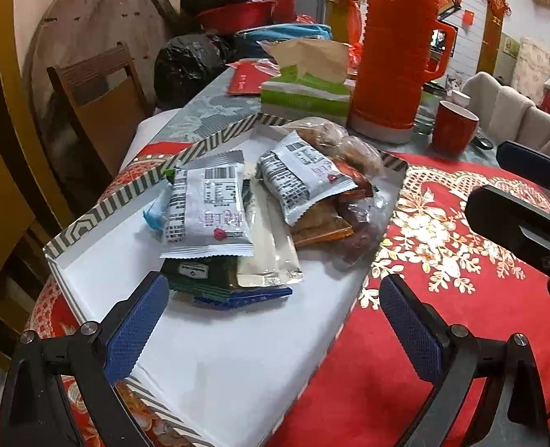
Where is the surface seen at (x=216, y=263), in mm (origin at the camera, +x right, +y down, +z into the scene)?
(-40, 28, 170)

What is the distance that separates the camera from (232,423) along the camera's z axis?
12.2cm

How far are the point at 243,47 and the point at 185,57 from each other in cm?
51.4

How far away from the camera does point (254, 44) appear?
1.03 m

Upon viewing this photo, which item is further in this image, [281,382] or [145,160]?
[145,160]

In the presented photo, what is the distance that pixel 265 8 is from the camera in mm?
1005

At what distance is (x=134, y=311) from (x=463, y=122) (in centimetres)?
50.2

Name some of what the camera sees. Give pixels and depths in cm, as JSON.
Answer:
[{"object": "striped-rimmed white tray", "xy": [119, 201], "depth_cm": 21.6}]

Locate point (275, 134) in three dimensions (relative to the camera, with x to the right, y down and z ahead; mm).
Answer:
(1, -127, 352)

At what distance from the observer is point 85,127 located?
19.72 inches

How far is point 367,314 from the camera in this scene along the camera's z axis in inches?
7.17

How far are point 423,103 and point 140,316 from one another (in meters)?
0.54

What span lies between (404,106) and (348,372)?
1.300 feet

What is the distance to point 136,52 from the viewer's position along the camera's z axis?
84.0 cm

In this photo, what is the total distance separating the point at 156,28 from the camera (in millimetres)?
948

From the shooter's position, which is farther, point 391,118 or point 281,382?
point 391,118

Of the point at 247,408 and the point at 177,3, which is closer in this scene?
the point at 247,408

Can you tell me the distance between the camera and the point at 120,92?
0.65m
